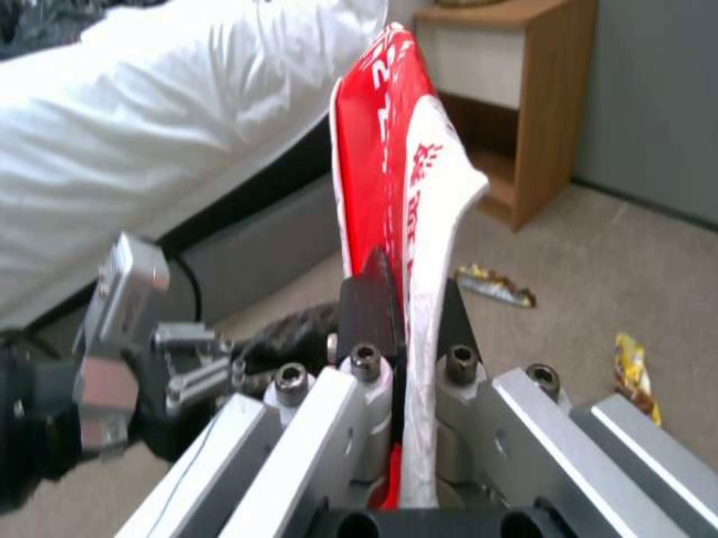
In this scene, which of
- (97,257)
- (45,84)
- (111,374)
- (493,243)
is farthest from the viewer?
(493,243)

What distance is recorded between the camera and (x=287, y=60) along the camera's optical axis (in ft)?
2.968

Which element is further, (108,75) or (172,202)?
(172,202)

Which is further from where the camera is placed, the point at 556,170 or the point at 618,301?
the point at 556,170

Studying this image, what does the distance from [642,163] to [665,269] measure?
0.266 metres

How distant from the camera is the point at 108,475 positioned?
0.765 metres

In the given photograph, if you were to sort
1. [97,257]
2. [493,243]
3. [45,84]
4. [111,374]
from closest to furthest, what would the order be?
[111,374] → [45,84] → [97,257] → [493,243]

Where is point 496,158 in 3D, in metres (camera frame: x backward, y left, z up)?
(-1.258, -0.479, 0.291)

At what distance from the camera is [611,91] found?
1016mm

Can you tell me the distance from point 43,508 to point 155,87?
0.687m

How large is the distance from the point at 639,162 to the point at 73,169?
54.75 inches

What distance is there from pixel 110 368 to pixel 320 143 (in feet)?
2.763

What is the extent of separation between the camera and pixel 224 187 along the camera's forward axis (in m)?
0.914

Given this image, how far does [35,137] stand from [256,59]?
0.451m

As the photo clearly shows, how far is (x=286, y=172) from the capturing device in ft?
3.353

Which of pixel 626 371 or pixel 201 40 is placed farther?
pixel 201 40

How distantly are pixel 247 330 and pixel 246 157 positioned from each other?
0.348 m

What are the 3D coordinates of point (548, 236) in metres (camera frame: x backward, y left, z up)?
(-1.042, -0.546, 0.072)

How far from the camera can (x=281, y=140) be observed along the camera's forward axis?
95.3 cm

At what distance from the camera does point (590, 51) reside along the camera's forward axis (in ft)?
3.331

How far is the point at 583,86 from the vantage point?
104.9 centimetres

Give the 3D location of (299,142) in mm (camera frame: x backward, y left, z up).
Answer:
(-1009, 165, 265)

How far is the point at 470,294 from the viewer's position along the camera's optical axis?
941mm
